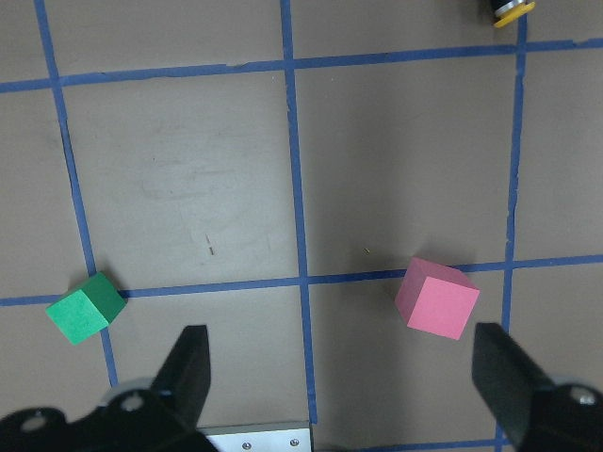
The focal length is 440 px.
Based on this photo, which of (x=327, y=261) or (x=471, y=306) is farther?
(x=327, y=261)

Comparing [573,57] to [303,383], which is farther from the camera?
[303,383]

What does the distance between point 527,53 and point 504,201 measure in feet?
0.513

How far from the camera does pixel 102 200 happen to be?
18.86 inches

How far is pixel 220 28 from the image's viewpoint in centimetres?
43.8

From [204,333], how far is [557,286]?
50.1cm

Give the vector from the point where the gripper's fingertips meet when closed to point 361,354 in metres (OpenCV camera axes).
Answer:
(0.052, 0.119, 0.375)

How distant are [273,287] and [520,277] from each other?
11.33 inches

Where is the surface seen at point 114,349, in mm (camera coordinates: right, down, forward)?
(-232, 149, 525)

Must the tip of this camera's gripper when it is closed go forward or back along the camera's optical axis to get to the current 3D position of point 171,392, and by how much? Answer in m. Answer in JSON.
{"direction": "back", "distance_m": 0.050}

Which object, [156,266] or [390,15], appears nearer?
[390,15]

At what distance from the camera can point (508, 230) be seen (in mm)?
499

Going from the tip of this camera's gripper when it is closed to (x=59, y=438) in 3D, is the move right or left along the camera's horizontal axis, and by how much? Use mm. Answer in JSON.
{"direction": "left", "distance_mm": 64}

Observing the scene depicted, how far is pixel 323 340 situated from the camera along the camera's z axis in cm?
52.8

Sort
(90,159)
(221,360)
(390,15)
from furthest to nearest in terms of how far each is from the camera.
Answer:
(221,360) → (90,159) → (390,15)

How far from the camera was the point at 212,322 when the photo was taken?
51.9 cm

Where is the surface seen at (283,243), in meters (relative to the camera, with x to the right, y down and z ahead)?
(-0.029, 0.021, 0.496)

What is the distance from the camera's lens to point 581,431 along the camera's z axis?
87 millimetres

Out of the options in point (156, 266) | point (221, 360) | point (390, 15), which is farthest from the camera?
point (221, 360)

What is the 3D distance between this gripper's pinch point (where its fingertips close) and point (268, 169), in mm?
335

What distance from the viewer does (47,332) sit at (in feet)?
1.698

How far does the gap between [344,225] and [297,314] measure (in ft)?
0.397

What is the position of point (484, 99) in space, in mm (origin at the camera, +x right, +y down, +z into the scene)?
(184, -132, 462)

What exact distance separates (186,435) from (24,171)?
489 millimetres

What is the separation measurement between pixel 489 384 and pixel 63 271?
496 millimetres

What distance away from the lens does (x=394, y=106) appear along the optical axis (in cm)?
46.2

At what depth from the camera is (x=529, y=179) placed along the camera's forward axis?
1.590 ft
